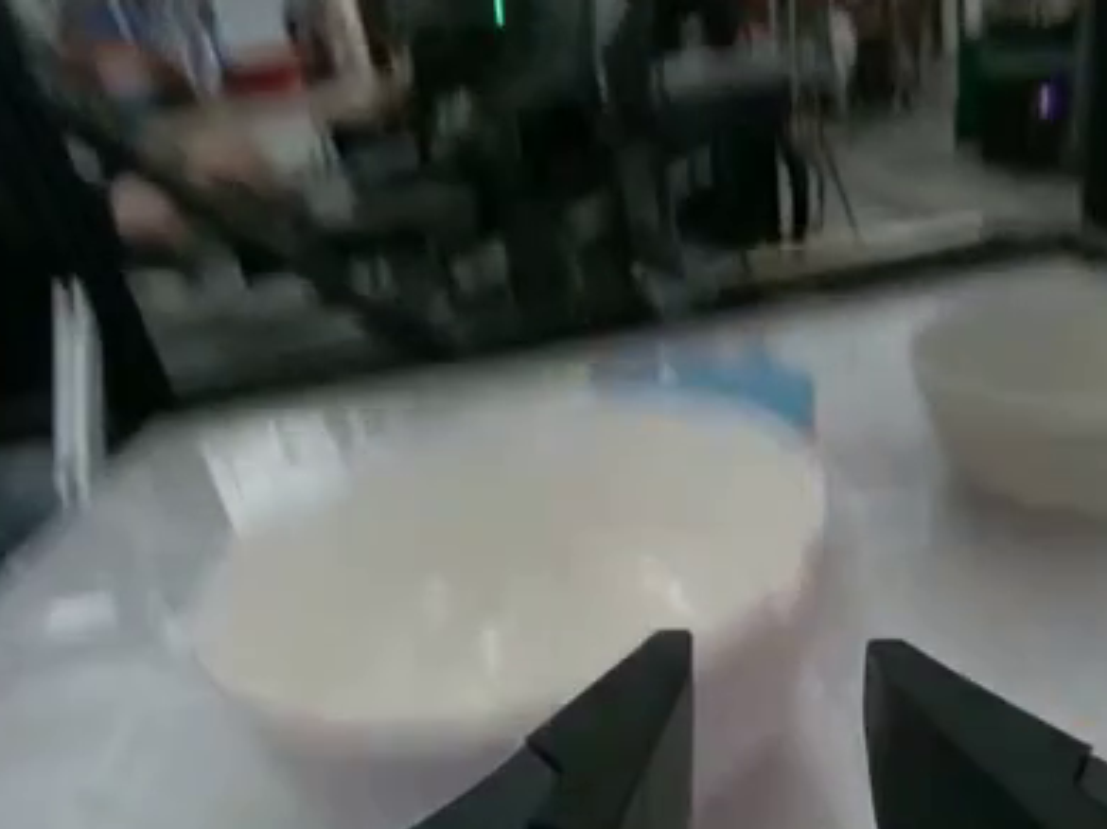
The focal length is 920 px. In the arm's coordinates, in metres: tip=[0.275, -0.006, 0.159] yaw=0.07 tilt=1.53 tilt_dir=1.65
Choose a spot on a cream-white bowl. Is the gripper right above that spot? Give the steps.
Cream-white bowl: pixel (500, 583)
Spot straight below the gripper: below the image
Offset right in the image ≈ -0.096 m
Offset up in the image ≈ 0.213 m
Image right, in the arm's axes = (cos(yaw), sin(yaw)) = (cos(0.07), sin(0.07)) = (0.998, 0.070)
Image up, in the arm's axes = (-sin(yaw), cos(yaw)) = (-0.070, 0.998)
Move = offset right * image right + offset up * image up = -0.096 * (0.998, 0.070) + 0.213 * (-0.070, 0.998) = (-0.111, 0.206) m
New position = tip + move = (0.275, -0.006) + (-0.111, 0.206) = (0.164, 0.200) m
Distance to move = sqrt((-0.111)^2 + 0.206^2) = 0.234 m
Lined up (within 0.02 m)? 0.234 >= 0.02, so no
